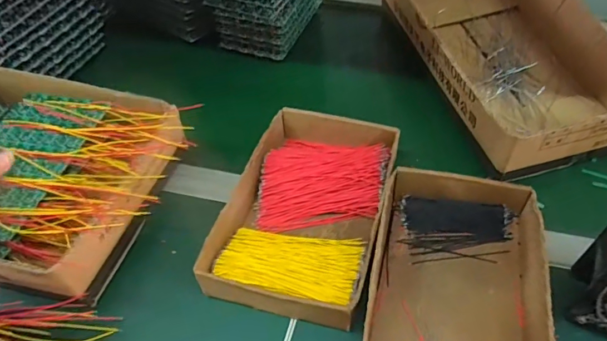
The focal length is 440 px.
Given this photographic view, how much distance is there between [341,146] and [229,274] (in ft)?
0.668

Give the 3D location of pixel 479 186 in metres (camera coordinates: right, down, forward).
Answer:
(0.183, 0.017, 0.430)

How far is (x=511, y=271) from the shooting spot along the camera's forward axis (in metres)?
0.401

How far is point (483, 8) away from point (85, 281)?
68.0 cm

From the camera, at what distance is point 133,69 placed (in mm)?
679

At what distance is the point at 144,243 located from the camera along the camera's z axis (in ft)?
1.516

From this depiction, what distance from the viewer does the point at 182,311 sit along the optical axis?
0.408 m

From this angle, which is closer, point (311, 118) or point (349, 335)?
point (349, 335)

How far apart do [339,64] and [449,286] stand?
0.509 m

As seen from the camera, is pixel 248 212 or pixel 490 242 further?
pixel 248 212

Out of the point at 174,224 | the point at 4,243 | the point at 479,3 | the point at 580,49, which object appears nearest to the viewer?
the point at 4,243

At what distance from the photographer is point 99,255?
1.341ft

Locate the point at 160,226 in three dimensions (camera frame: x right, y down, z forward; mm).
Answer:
(-146, 60, 473)

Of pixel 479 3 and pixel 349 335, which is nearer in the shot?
pixel 349 335

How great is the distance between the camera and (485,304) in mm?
380

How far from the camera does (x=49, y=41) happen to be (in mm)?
627

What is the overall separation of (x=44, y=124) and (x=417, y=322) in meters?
0.425

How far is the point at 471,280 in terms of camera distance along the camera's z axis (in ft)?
1.296

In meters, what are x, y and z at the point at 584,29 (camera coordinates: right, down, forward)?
(0.396, -0.198, 0.582)

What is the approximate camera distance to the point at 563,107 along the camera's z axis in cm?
54.6

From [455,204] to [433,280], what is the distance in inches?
3.52

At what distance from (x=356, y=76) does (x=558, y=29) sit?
32.8cm

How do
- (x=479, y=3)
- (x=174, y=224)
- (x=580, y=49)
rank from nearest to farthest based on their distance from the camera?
(x=174, y=224) → (x=580, y=49) → (x=479, y=3)
